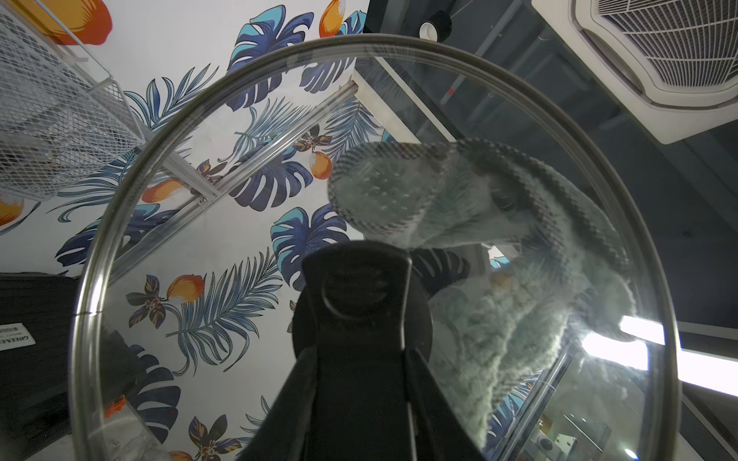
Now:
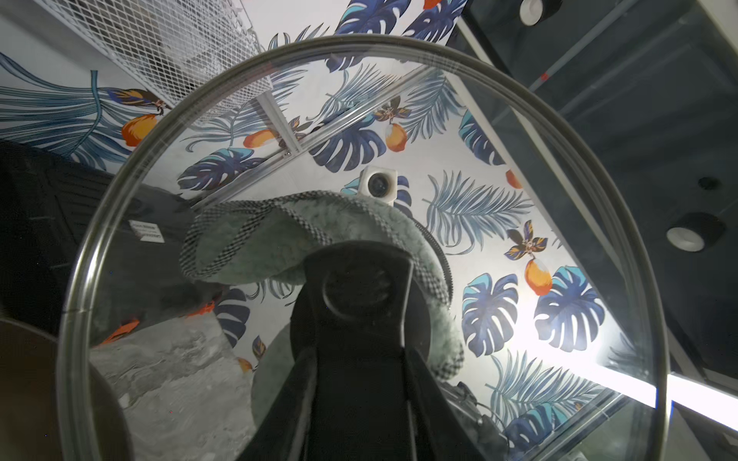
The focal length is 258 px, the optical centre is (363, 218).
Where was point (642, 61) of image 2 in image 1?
[521, 70]
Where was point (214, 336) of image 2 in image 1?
[132, 438]
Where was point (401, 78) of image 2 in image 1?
[316, 107]
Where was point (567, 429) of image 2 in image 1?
[526, 411]
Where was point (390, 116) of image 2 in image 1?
[311, 145]
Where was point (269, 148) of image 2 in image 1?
[179, 198]
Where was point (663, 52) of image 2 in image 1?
[534, 63]
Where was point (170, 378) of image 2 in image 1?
out of view
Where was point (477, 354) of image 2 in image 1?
hidden
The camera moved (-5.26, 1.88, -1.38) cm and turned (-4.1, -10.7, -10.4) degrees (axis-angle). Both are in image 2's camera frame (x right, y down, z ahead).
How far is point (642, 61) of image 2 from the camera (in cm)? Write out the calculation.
Same point in image 1: (521, 70)
Lens distortion: small, but non-square pixels can throw off triangulation
Depth ≈ 154.0 cm
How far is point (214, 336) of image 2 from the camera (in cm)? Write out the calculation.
Same point in image 1: (132, 438)
Lens distortion: small, but non-square pixels can throw off triangulation
Depth ≈ 64.4 cm
